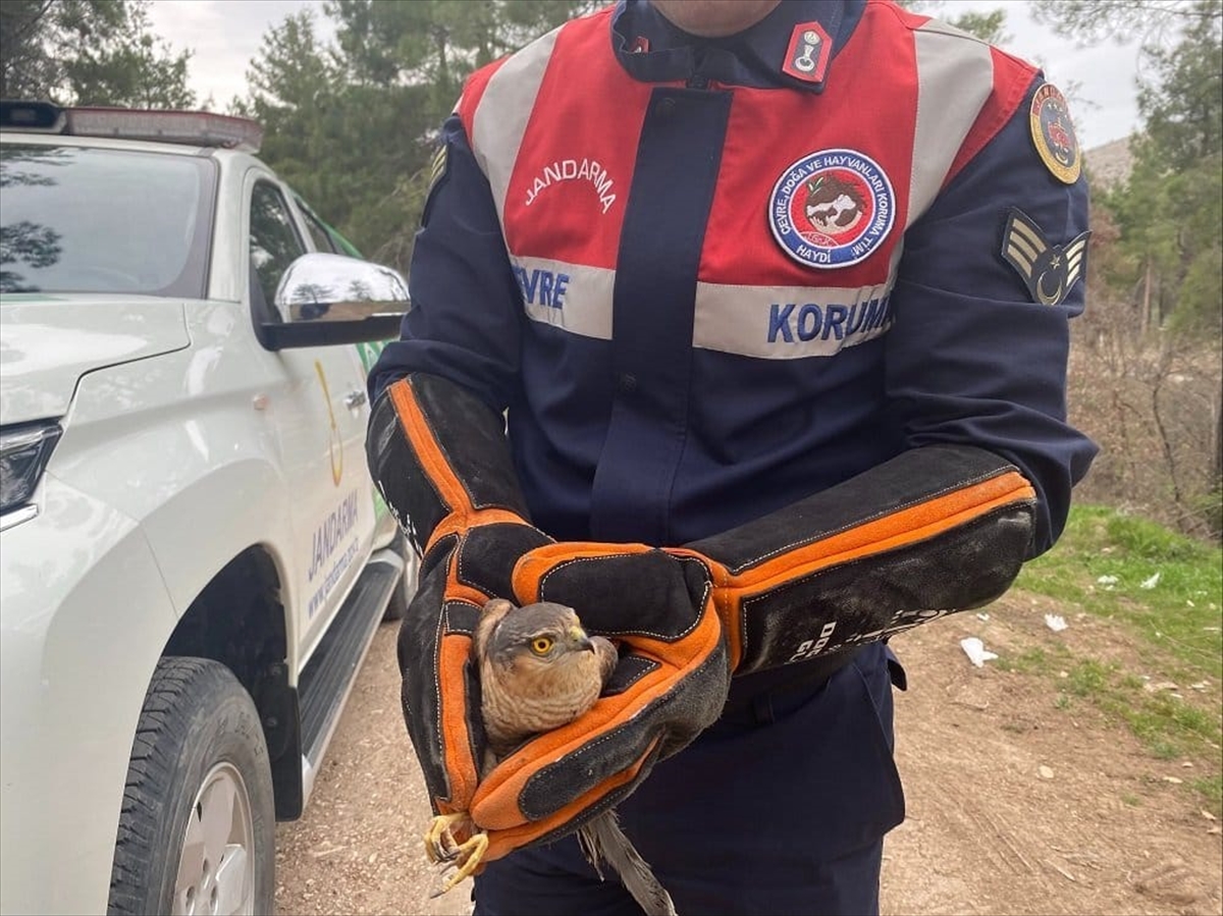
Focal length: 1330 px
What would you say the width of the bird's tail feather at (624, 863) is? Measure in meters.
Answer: 0.032 meters
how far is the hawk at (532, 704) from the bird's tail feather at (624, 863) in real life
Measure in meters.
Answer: 0.198 meters
